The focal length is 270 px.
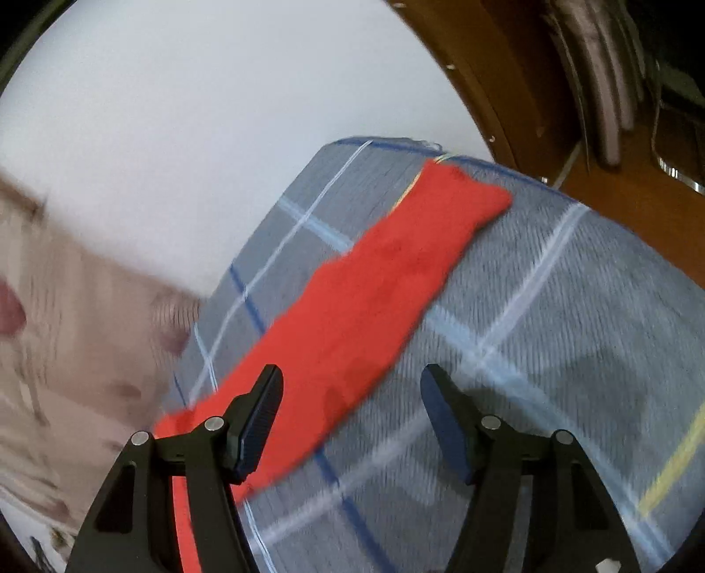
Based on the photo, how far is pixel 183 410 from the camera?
30.9 centimetres

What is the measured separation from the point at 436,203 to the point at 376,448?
141 mm

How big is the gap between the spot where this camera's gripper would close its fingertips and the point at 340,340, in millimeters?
38

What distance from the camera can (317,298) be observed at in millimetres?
191

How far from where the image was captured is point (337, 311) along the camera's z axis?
0.174m

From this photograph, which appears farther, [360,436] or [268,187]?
[268,187]

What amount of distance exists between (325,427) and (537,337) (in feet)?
0.407

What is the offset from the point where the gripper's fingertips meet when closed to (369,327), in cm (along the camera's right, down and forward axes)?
(0.9, -2.0, 2.5)

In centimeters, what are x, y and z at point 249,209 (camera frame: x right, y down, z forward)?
(-13.1, -11.5, 31.5)

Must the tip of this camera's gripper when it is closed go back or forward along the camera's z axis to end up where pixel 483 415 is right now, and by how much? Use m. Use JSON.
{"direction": "back", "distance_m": 0.056}

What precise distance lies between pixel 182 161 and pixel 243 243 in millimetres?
138

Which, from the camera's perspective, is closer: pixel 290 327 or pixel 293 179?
pixel 290 327

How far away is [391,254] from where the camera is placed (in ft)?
0.523

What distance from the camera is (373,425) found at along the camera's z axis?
0.132 meters

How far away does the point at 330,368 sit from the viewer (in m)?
0.161

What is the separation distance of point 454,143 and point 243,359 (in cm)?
45.5

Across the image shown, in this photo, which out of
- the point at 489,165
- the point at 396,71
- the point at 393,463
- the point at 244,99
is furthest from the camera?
the point at 396,71

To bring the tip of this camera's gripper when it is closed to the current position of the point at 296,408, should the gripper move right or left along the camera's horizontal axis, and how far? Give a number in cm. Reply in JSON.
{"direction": "left", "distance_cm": 3.7}

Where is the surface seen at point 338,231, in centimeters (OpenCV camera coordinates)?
(-1.1, -5.5, 21.6)

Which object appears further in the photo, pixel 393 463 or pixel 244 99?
pixel 244 99

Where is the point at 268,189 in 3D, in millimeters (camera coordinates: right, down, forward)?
(-106, -139, 313)

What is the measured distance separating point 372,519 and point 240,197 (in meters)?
0.344

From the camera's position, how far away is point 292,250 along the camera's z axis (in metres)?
0.251

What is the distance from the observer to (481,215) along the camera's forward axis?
0.423ft

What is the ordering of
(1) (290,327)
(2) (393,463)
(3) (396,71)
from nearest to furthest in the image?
1. (2) (393,463)
2. (1) (290,327)
3. (3) (396,71)

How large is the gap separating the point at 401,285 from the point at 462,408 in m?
0.084

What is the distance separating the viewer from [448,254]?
13.7cm
